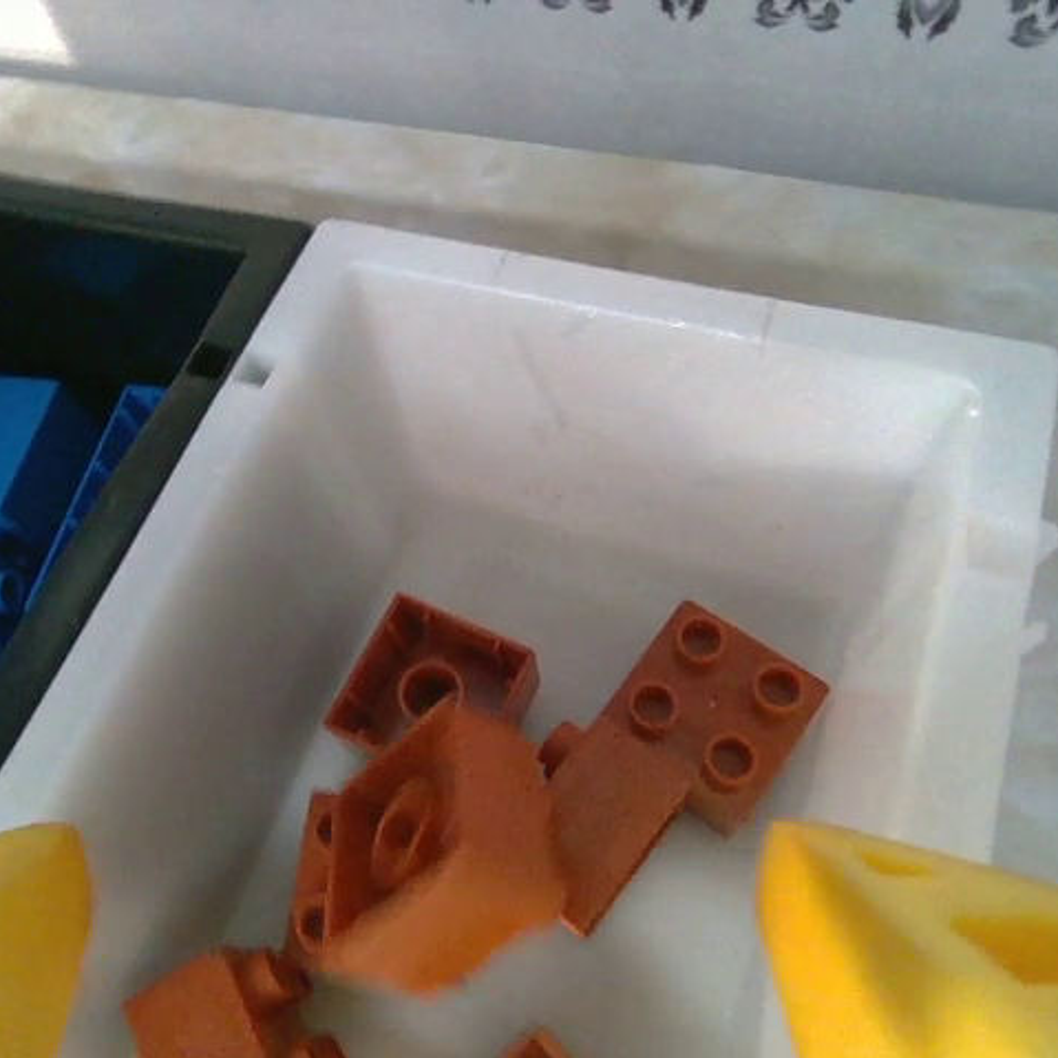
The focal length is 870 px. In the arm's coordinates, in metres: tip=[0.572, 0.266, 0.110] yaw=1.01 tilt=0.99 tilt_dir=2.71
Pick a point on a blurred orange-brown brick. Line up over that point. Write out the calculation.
Blurred orange-brown brick: at (442, 851)
Spot straight below the gripper: (479, 915)
Offset right in the picture ≈ -0.004 m
Offset up in the picture ≈ 0.008 m
Picture right, in the arm's axes = (cos(yaw), sin(yaw)) = (cos(1.01), sin(1.01)) = (0.532, 0.847)
Picture up, in the arm's axes = (-sin(yaw), cos(yaw)) = (-0.847, 0.532)
Move = offset right × picture right + offset up × picture up = -0.004 × (0.532, 0.847) + 0.008 × (-0.847, 0.532) = (-0.009, 0.001) m
Target = tip + move = (0.572, 0.266) + (-0.009, 0.001) = (0.563, 0.267) m
Length of the move = √((-0.009)² + 0.001²) = 0.009 m
Lined up to begin with (within 0.02 m)? 0.009 < 0.02, so yes
